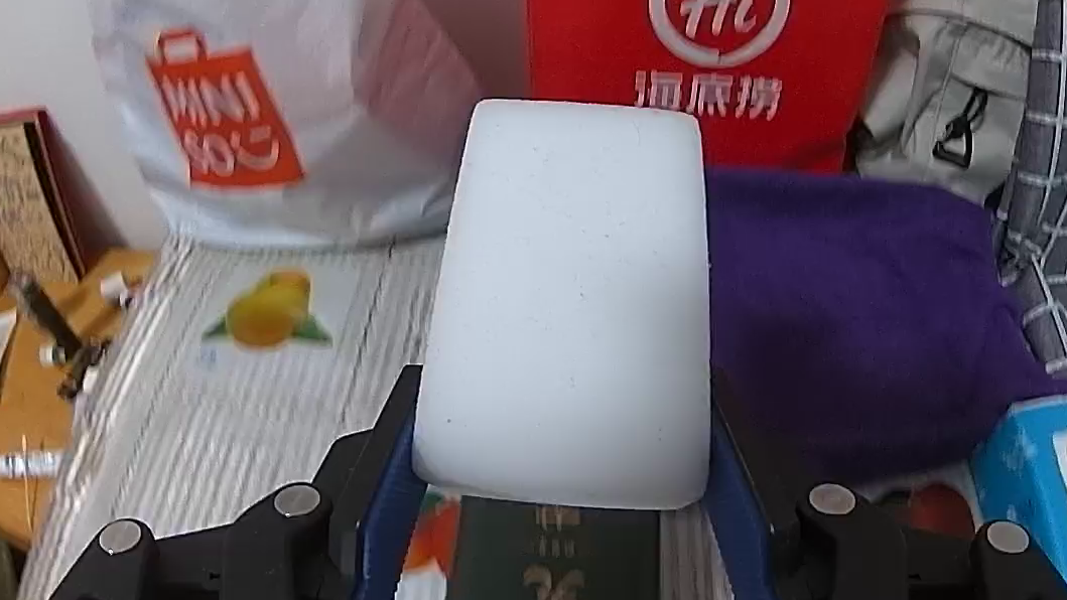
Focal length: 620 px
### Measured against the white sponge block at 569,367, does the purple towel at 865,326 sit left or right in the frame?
right

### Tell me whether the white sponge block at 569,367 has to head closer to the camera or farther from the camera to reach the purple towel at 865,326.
farther

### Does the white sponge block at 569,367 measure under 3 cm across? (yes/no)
No.

